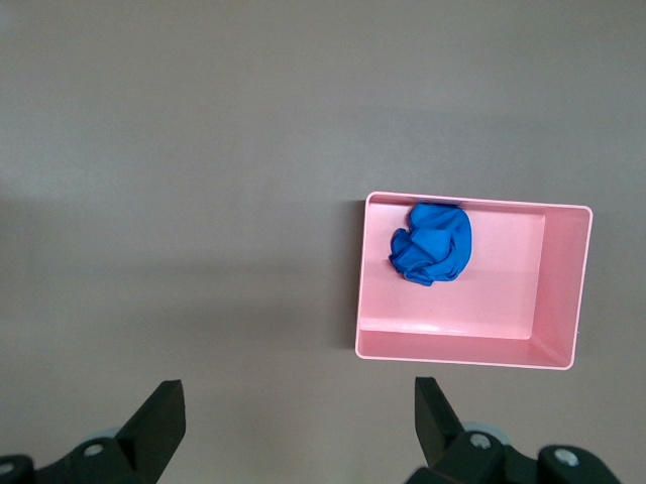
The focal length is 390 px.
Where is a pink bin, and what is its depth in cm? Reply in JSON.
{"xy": [508, 313], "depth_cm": 66.7}
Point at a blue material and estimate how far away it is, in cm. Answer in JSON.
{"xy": [431, 252], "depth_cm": 61.3}
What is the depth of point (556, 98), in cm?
62.9
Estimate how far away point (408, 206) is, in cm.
64.9
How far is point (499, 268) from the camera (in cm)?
65.9
